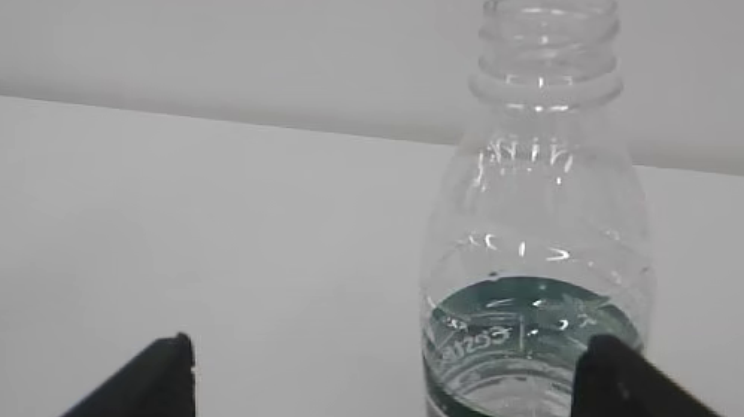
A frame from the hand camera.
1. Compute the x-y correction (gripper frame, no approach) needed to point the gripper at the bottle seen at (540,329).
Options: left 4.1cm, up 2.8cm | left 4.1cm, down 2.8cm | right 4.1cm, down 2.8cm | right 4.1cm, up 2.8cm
right 4.1cm, down 2.8cm
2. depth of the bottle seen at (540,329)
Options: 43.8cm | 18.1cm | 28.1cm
18.1cm
